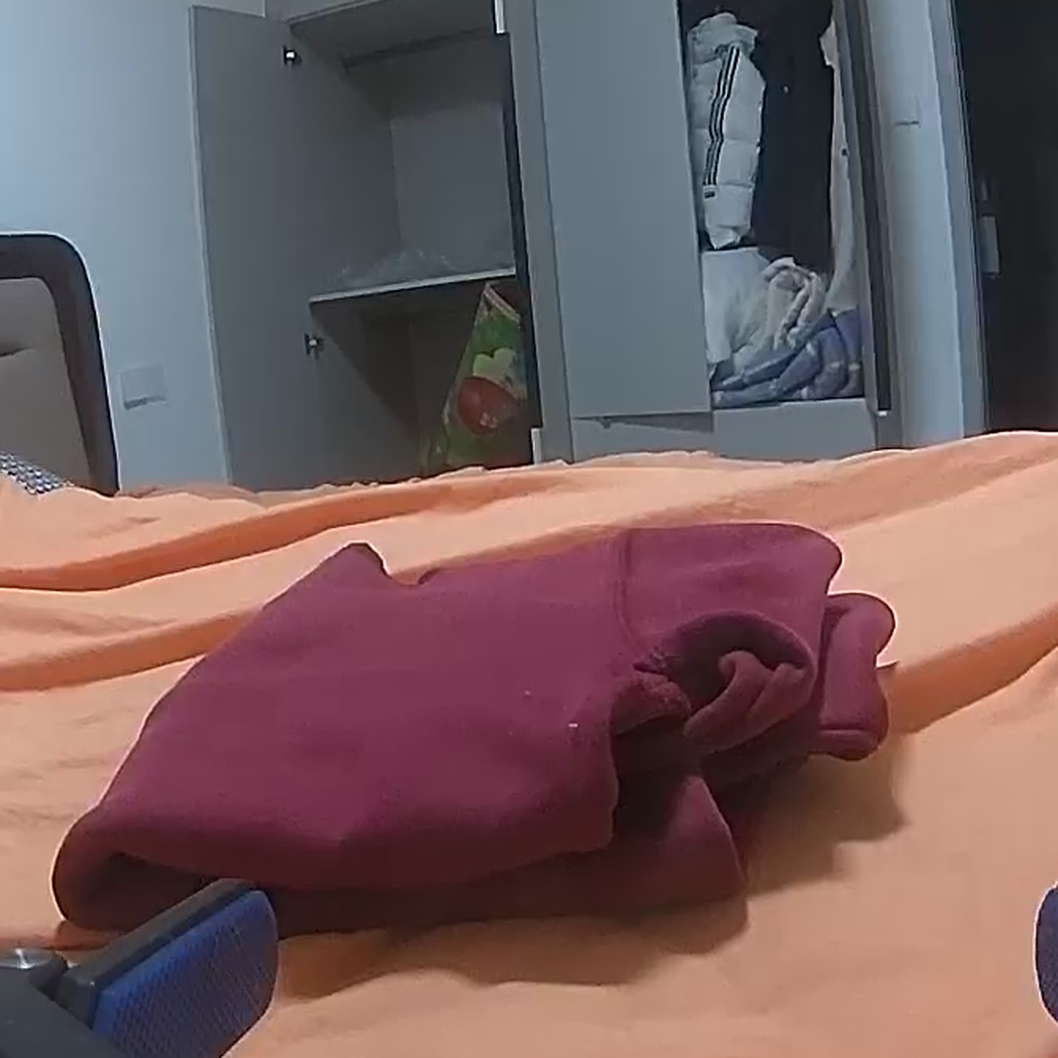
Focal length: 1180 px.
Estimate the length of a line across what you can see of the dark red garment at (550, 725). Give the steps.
Real span ≈ 24.2 cm
Edges: (132, 748), (885, 708)
Apparent span = √((885 − 132)² + (748 − 708)²) = 754 px
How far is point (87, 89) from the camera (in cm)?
239.7
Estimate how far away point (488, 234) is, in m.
3.564
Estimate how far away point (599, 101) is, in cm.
287.8
